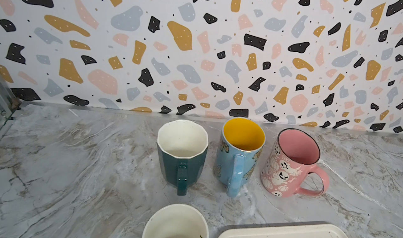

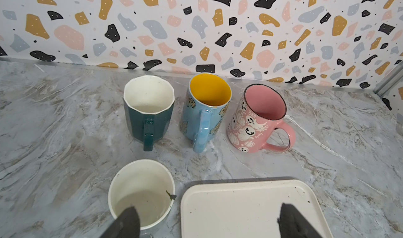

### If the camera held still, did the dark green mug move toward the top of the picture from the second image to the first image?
no

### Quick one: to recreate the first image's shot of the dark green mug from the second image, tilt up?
yes

